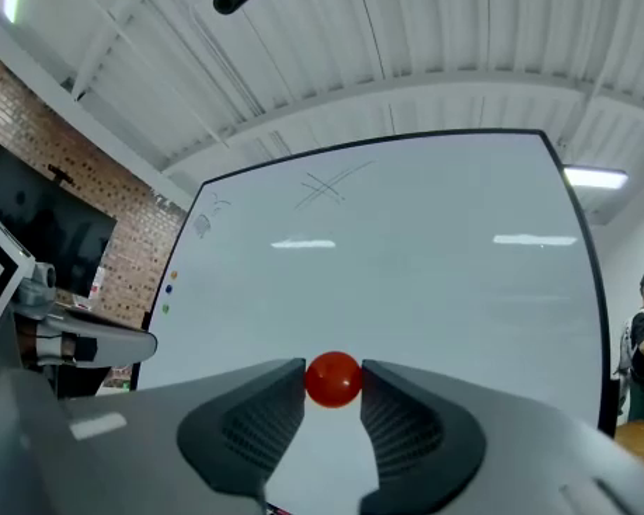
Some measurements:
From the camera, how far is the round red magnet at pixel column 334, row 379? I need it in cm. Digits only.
10.1
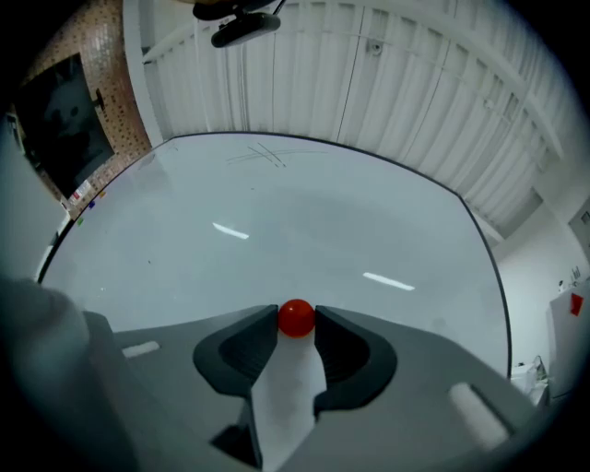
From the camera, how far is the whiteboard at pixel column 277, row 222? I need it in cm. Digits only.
16.5
